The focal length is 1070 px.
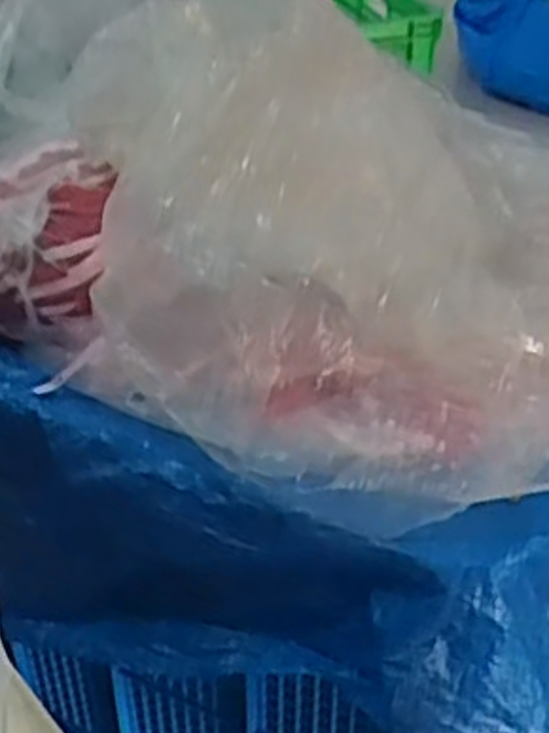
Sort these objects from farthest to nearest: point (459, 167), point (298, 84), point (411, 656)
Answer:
point (459, 167) > point (298, 84) > point (411, 656)

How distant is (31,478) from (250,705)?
0.290 metres

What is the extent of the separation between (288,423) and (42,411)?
22.3 centimetres

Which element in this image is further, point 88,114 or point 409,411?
point 88,114

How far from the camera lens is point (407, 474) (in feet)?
2.479

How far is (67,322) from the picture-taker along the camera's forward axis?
934 millimetres

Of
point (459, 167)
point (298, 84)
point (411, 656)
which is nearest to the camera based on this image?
point (411, 656)

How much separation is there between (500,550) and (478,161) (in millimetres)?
407

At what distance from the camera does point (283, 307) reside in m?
0.806

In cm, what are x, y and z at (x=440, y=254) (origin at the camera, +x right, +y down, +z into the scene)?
(12.8, -8.5, 86.3)

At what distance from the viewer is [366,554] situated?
77.9 cm

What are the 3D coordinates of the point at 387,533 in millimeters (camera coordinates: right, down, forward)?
(81, 120, 769)

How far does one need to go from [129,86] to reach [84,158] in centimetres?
8.9

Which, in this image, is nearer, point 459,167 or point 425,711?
point 425,711

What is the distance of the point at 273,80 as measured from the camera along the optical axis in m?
0.816

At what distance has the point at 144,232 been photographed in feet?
2.698

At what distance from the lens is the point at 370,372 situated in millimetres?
844

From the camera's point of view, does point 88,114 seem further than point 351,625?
Yes

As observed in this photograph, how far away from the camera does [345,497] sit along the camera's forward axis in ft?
2.525

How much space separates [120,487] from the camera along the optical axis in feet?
2.824

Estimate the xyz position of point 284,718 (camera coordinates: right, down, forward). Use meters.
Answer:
(0.010, 0.314, 0.930)

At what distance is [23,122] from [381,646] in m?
0.756

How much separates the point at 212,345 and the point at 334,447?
0.397 feet
